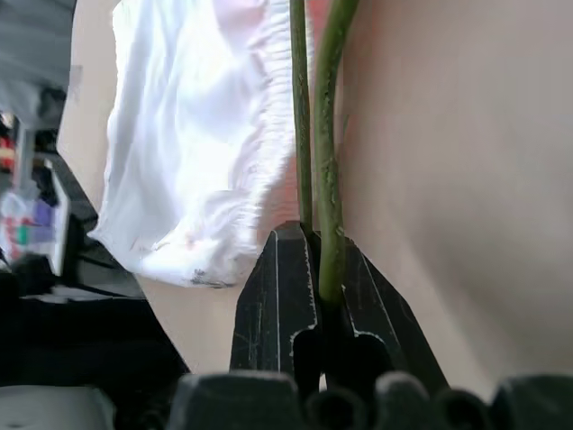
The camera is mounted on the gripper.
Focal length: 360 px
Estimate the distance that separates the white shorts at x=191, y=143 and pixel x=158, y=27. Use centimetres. Somewhere around 11.9 centimetres.
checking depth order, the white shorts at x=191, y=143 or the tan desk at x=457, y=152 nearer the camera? I'd say the tan desk.
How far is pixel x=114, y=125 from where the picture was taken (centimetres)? It's roughly 33.8 centimetres from the lens.
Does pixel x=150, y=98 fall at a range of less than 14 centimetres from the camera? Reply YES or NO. NO
